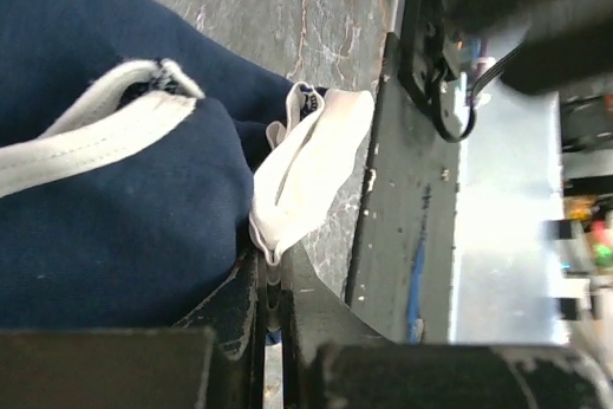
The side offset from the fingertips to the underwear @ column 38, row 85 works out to 0.05 metres left.
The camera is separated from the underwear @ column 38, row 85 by 0.10 metres.
